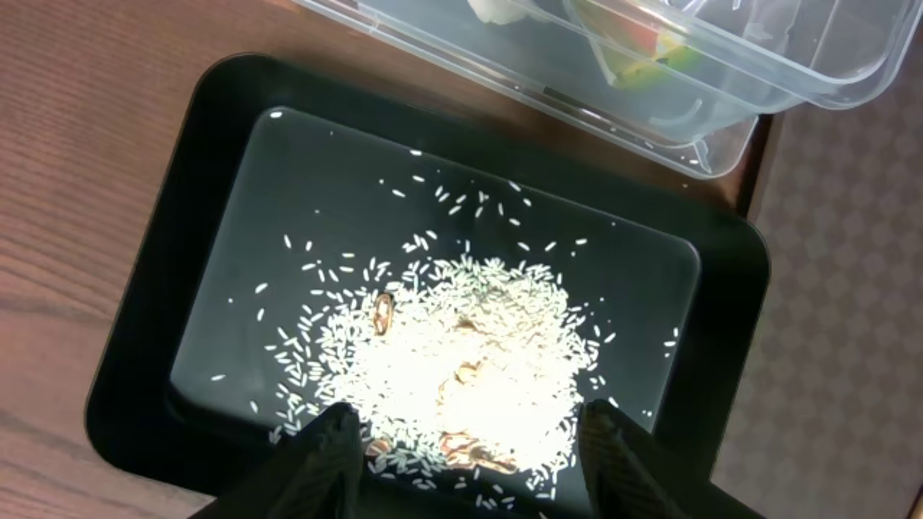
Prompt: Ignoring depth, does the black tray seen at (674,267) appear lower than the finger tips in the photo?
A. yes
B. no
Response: B.

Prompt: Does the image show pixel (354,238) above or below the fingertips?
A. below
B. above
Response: B.

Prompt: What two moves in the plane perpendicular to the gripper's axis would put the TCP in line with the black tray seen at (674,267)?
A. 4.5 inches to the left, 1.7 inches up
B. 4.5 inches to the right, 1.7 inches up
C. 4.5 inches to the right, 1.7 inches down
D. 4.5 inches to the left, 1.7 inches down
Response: C.

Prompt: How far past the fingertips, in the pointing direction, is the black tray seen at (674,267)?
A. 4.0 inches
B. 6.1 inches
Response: B.

